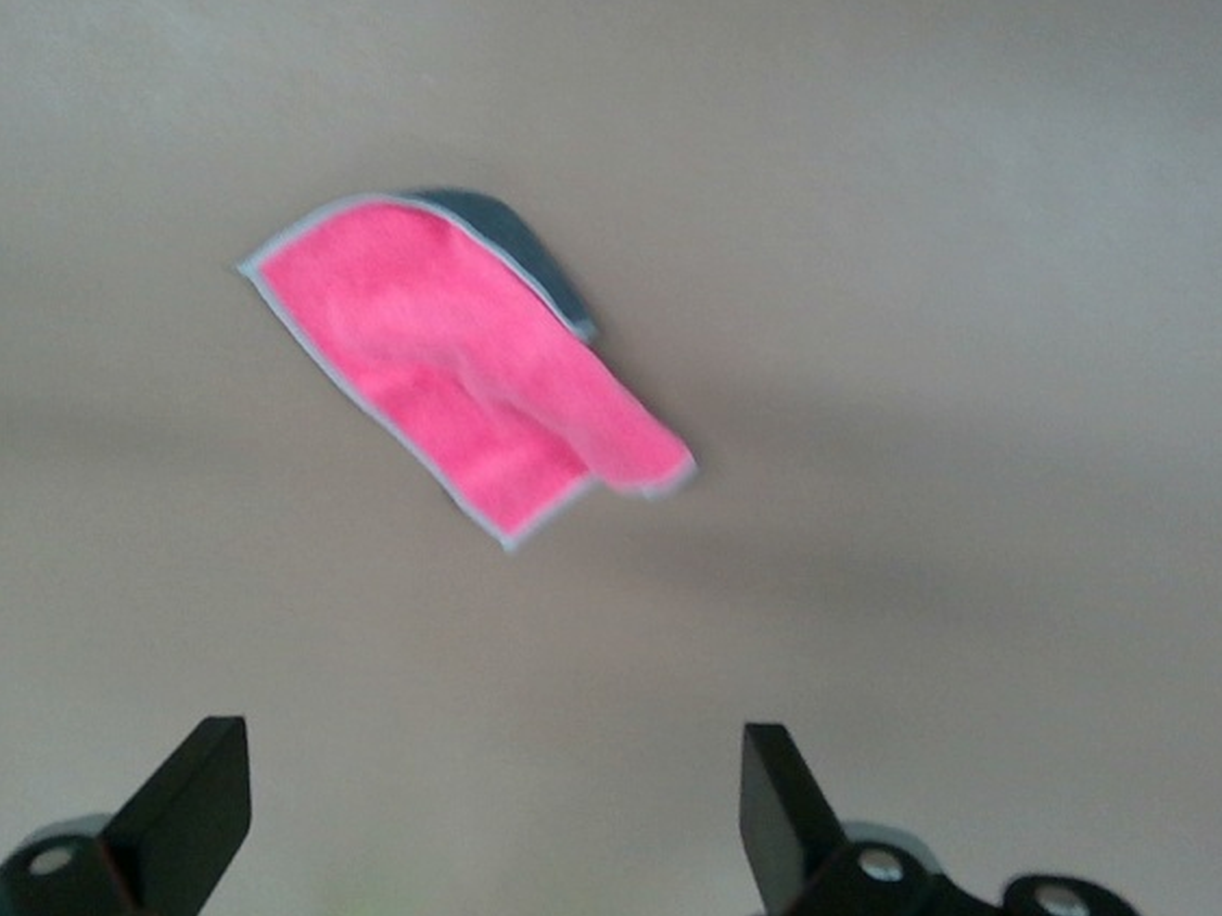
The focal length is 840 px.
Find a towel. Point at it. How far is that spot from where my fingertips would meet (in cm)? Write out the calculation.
Where the fingertips would meet: at (503, 739), depth ≈ 16.4 cm
Towel: at (463, 370), depth ≈ 49.2 cm
Ahead = object depth − fingertip depth = 49.2 − 16.4 = 32.8 cm
Right of the fingertips ≈ -4.5 cm
Down from the fingertips ≈ -9.7 cm
Straight-line distance = √(ahead² + right² + down²) = √(32.8² + (-4.5)² + (-9.7)²) = 34.5 cm
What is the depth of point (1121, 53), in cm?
46.2
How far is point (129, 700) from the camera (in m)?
0.560
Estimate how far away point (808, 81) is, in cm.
46.1
